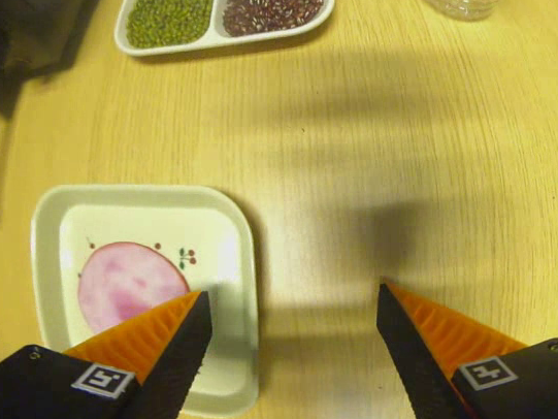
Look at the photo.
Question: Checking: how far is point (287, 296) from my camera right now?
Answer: 17.0 centimetres from the camera.

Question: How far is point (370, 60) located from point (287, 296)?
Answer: 15.9 centimetres

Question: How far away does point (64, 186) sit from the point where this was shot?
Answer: I'd say 18.1 centimetres.

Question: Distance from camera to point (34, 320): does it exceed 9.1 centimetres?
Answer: yes

